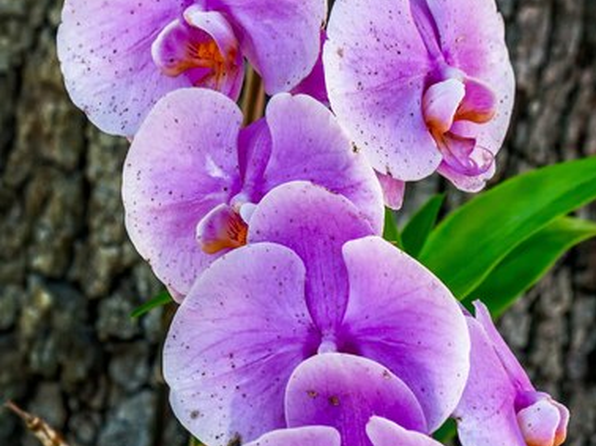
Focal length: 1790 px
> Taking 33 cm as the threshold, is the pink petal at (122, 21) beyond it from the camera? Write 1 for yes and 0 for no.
1
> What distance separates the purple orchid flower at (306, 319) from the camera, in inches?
About 20.6 in.
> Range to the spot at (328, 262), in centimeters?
About 51.9 cm.
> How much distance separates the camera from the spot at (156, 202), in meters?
About 0.535 m.
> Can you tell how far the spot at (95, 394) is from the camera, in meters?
About 0.829 m.
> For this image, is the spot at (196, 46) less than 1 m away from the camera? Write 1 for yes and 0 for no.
1
